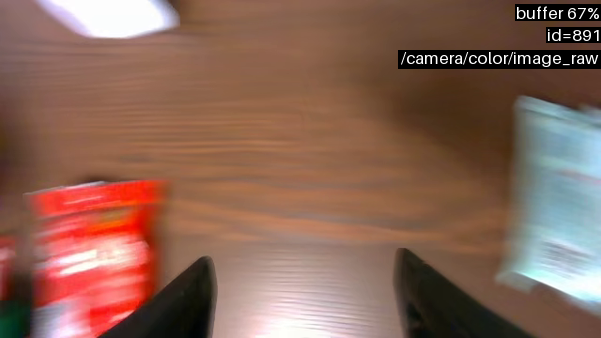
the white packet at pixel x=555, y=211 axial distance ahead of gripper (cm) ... 11.2
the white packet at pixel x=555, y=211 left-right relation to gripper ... right
